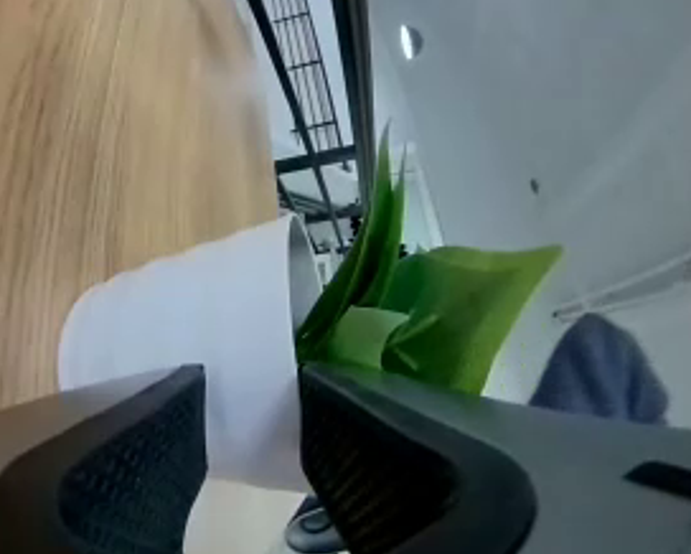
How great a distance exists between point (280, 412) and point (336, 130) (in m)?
6.016

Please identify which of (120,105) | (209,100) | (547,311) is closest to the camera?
(120,105)

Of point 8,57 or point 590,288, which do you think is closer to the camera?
point 8,57

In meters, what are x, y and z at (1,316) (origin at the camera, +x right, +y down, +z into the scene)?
(-0.114, 0.021, 0.100)

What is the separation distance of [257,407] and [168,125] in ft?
0.770

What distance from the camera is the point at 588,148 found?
3.572 m

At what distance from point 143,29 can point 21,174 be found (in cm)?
18.1

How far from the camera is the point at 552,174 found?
4.346 metres

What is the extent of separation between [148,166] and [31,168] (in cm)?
10.9

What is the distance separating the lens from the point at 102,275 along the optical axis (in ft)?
0.534

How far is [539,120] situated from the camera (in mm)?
4130

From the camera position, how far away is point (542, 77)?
146.57 inches

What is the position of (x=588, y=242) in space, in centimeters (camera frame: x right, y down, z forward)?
(268.5, -26.1, 413.9)

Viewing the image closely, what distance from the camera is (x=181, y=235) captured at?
262mm

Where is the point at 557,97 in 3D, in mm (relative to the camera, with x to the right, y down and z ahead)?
(2310, -1714, 3654)

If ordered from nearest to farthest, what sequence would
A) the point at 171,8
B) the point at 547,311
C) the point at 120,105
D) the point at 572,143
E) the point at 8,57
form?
the point at 8,57 < the point at 120,105 < the point at 171,8 < the point at 572,143 < the point at 547,311

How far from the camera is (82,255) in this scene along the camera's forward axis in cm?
14.8

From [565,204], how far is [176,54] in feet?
16.086

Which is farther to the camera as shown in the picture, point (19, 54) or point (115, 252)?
point (115, 252)

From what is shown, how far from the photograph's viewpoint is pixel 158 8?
0.241 m

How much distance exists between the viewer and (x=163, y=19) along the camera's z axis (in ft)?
0.819

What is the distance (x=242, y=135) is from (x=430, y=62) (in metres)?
5.785
